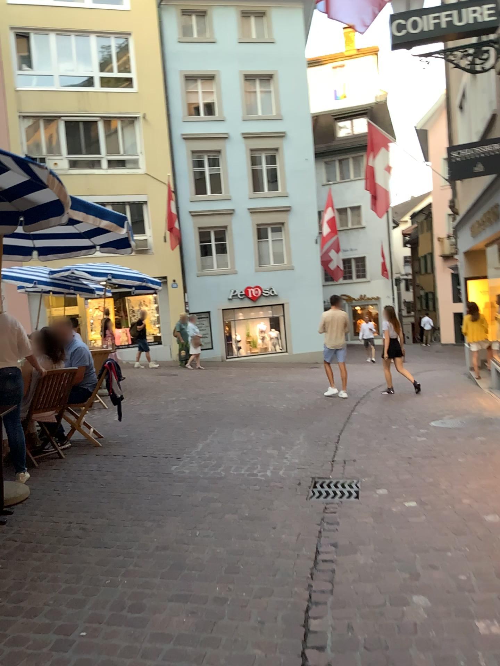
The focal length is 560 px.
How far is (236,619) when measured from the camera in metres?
2.45

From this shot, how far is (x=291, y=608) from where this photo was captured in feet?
8.24

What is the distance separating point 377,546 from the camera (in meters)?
3.07

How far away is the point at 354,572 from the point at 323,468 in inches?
73.8

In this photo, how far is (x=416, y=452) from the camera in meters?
4.83

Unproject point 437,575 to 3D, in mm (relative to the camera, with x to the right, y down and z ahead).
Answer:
(914, 1208, 2691)

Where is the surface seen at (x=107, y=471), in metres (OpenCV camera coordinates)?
(-1.21, 1.24, 4.73)

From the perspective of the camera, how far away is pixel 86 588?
8.98 ft

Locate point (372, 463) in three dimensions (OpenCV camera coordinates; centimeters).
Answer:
(104, 116, 469)

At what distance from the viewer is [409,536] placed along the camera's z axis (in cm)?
317

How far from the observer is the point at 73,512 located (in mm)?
3758

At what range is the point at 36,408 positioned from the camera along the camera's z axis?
4898 mm

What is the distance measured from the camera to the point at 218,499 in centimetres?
396

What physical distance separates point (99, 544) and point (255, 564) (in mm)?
956

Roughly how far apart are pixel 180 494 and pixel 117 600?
1472mm
